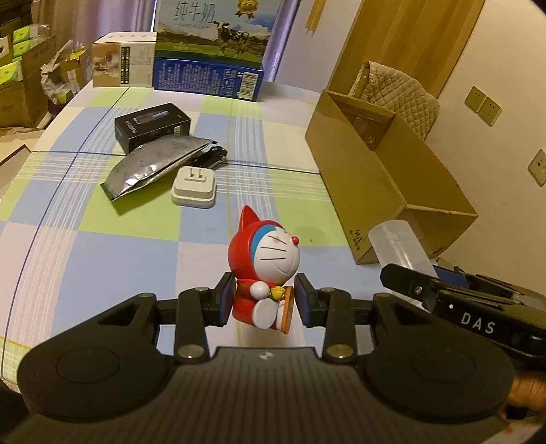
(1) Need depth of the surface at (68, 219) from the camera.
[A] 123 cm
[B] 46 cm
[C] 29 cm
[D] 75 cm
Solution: [C]
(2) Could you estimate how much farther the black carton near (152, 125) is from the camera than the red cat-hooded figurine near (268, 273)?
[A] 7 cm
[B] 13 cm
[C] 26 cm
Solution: [C]
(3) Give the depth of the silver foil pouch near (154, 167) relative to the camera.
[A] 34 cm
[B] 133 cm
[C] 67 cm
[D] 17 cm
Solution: [A]
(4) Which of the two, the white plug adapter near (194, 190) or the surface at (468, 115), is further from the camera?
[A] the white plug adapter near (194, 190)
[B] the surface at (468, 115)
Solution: [B]
